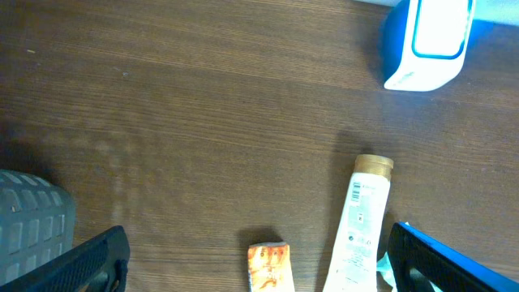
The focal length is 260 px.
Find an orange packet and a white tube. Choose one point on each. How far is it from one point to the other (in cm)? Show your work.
Orange packet: at (271, 279), depth: about 32.7 cm
White tube: at (352, 272), depth: about 33.9 cm
Offset in the image plane: about 10.6 cm
Depth offset = 33.9 - 32.7 = 1.2 cm
Straight-line distance = sqrt(offset in the image plane^2 + depth offset^2) = sqrt(10.6^2 + 1.2^2) = 10.7 cm
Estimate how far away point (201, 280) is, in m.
0.342
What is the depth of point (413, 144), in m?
0.399
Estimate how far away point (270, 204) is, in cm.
36.5
